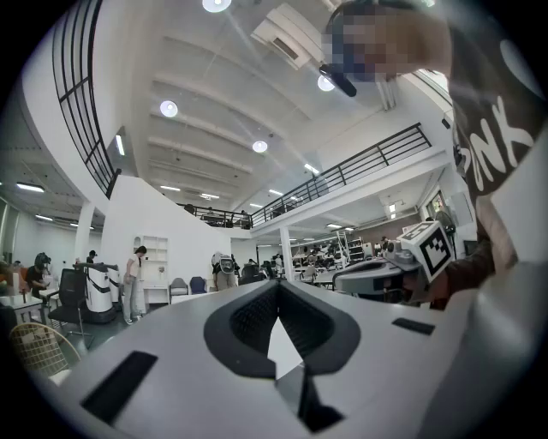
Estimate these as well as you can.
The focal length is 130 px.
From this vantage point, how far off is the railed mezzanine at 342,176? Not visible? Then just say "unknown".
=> Around 11.1 ft.
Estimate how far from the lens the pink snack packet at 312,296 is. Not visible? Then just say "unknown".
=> unknown
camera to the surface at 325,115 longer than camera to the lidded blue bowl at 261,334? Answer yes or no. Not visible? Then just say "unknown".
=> unknown
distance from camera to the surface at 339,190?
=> Around 10.8 ft.
